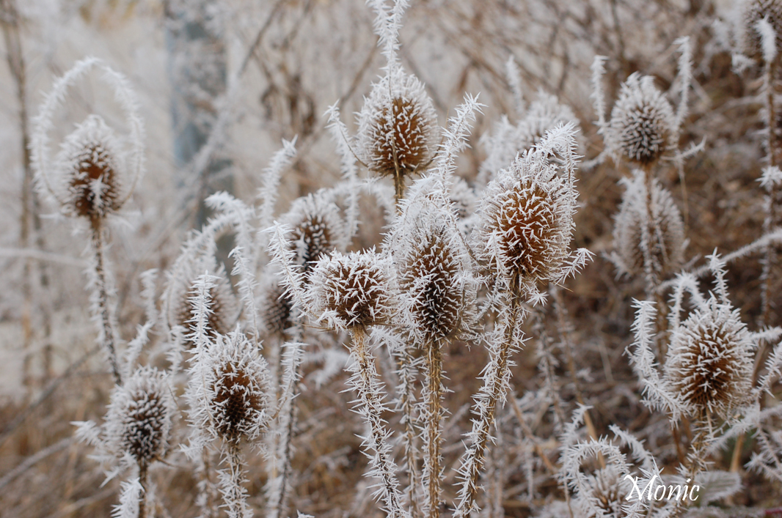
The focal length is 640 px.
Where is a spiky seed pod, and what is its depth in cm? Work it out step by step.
Position in the image: (527, 220)
Edges: (521, 280), (533, 153)
Size in the image = sqrt((533 - 521)^2 + (280 - 153)^2) = 128 px
Real size: about 5.7 cm
Depth = focal length * real size / size in the image = 640 * 5.7 / 128 = 28.5 cm
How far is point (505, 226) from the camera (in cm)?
28.9
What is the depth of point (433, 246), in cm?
29.9
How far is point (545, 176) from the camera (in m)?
0.29
